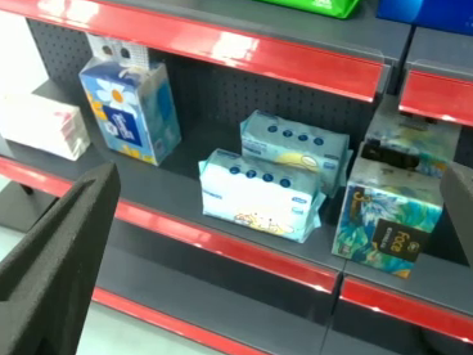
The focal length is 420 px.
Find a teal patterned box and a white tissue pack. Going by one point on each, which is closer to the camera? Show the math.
Teal patterned box: at (393, 201), depth ≈ 57.6 cm
White tissue pack: at (265, 194), depth ≈ 69.3 cm
Compare the depths: 57.6 < 69.3
Closer to the camera: teal patterned box
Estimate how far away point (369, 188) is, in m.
0.576
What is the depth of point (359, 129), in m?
0.813
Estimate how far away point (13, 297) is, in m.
0.083
